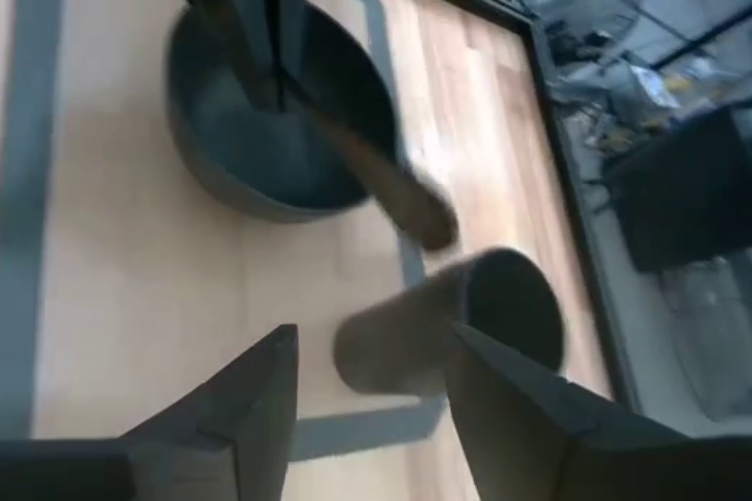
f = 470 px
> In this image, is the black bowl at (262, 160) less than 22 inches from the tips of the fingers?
yep
